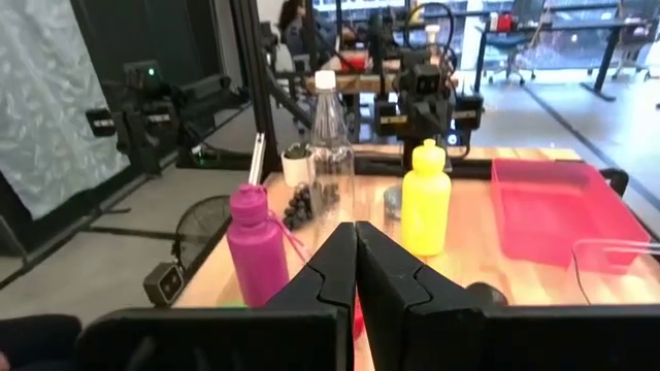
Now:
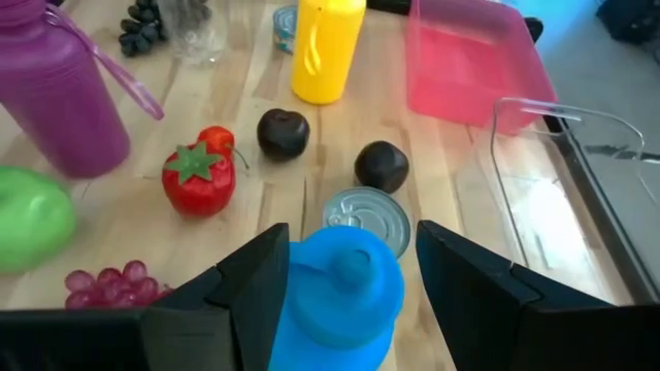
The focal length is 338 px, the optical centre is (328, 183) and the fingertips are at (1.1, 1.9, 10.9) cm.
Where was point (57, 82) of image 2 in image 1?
[263, 251]
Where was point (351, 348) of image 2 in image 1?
out of view
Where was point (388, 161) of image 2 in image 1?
[487, 297]
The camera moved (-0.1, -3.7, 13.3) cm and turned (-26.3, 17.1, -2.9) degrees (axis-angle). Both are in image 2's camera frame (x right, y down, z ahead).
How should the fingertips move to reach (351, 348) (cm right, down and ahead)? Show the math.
Same point in image 1: out of view, so can't triangulate
Depth ≈ 12.2 cm
Right of the camera = (x − centre x) × depth / focal length = (351 − 328) × 12.2 / 338 = 0.8 cm
Down from the camera = (y − centre y) × depth / focal length = (348 − 183) × 12.2 / 338 = 6.0 cm
From the fingertips = (right, down, depth) − fingertips = (0.8, 6.0, 12.2) − (1.1, 1.9, 10.9) = (-0.3, 4.1, 1.3) cm
Is that point where the fingertips would close? no
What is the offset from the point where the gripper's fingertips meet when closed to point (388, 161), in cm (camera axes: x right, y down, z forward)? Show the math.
Same point in image 1: (487, 297)
Lens distortion: small, but the point shifts too little to triangulate reliably
Depth ≈ 34.1 cm
Right of the camera = (x − centre x) × depth / focal length = (388 − 328) × 34.1 / 338 = 6.1 cm
Down from the camera = (y − centre y) × depth / focal length = (161 − 183) × 34.1 / 338 = -2.2 cm
From the fingertips = (right, down, depth) − fingertips = (6.1, -2.2, 34.1) − (1.1, 1.9, 10.9) = (5.0, -4.1, 23.2) cm
Is that point where the fingertips would close? no
